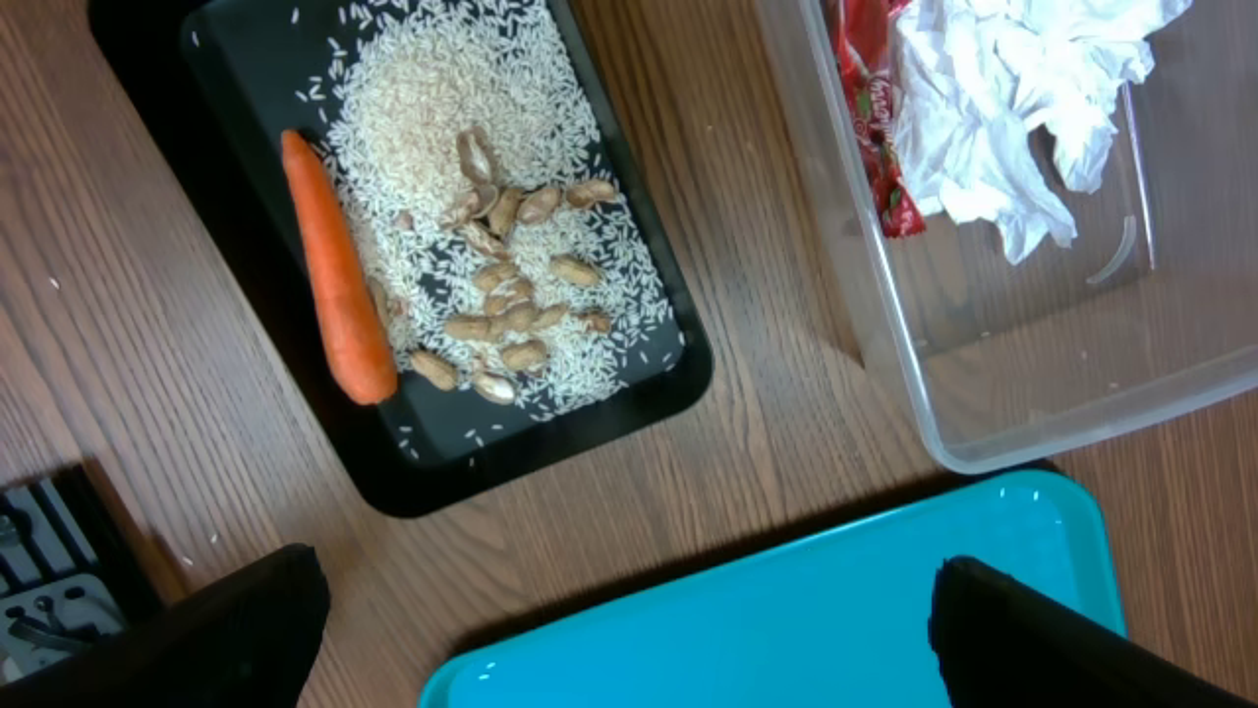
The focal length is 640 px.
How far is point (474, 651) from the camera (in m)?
0.374
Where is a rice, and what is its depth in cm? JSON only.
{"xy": [460, 67], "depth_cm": 29.6}
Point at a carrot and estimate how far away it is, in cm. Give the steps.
Location: (356, 343)
Edges: (281, 134), (375, 401)
Size in the image = √((375 − 281)² + (401 − 134)²) = 283 px
True size ≈ 13.4 cm
Depth = focal length × true size / size in the image = 640 × 13.4 / 283 = 30.3 cm
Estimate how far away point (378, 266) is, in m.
0.317
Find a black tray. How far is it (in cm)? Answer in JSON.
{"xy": [225, 160], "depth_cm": 30.2}
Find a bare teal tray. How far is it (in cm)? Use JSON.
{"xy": [783, 630], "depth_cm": 38.5}
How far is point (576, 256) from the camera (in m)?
0.322
